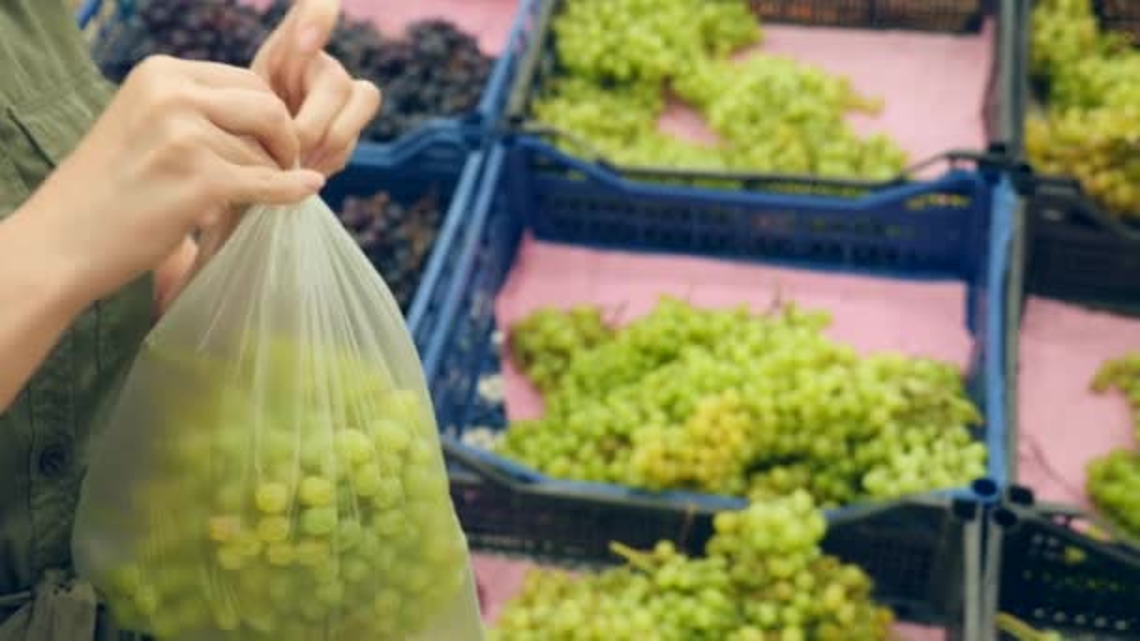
Between the blue plastic crate @ [717, 229] and pixel [218, 289], the lens is nearest to pixel [218, 289].
The estimated depth of pixel [184, 505] from the camera is 114.2 centimetres.
The distance from the camera to pixel [687, 223] is 182.9 centimetres.
Pixel [289, 385] appears at a camera distance of 113.0 centimetres.
Pixel [687, 223] and the blue plastic crate @ [717, 229] are 3.0 centimetres apart.
